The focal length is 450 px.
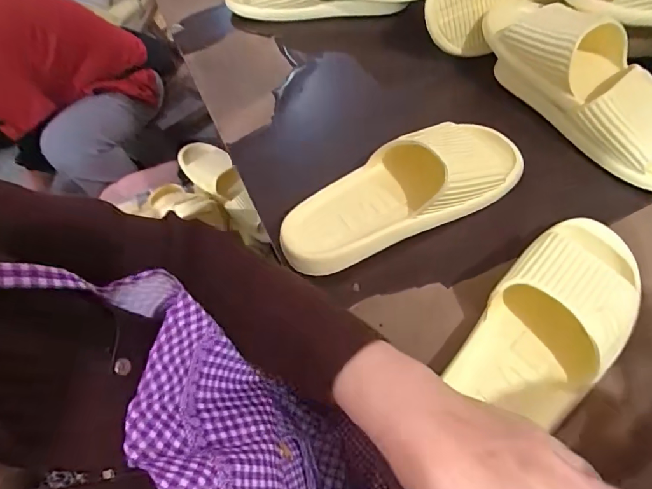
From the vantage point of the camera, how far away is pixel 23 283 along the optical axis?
0.23 metres

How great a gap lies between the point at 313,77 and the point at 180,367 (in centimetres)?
38.3

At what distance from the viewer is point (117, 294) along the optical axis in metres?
0.28

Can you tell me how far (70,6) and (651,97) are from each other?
1271 mm

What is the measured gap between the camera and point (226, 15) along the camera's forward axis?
629 millimetres

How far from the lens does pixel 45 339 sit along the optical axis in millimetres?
231

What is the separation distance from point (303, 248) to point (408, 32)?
14.08 inches

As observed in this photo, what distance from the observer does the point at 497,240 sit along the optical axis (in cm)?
41.3

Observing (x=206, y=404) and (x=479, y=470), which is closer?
(x=479, y=470)

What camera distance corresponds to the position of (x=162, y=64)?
1.44 m

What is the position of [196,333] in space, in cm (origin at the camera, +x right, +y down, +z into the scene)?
(-7.7, 5.3, 28.4)

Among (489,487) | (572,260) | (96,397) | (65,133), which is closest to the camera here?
(489,487)

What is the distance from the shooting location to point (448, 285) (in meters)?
0.40

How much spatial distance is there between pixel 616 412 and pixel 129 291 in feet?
1.16

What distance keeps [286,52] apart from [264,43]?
0.04 m

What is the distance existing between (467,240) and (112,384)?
30.8 cm

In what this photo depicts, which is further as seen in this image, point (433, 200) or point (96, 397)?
point (433, 200)

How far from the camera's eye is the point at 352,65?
52.6 cm

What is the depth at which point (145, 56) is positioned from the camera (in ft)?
4.37

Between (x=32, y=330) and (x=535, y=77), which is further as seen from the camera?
(x=535, y=77)

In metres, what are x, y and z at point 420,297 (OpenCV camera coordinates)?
(0.085, 0.046, 0.395)

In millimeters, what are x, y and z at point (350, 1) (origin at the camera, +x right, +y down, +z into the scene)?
(33, -323, 575)

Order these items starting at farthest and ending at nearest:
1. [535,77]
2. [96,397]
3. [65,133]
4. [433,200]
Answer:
[65,133] > [535,77] > [433,200] > [96,397]
